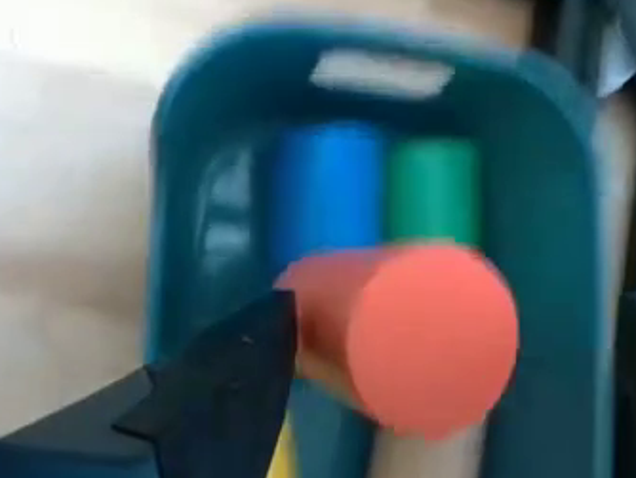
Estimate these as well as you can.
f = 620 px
* **TCP approach offset of the dark teal plastic bin at (566,147):** 5.2 centimeters
* **lateral and vertical gripper move to the dark teal plastic bin at (566,147):** right: 3.1 centimeters, up: 1.6 centimeters
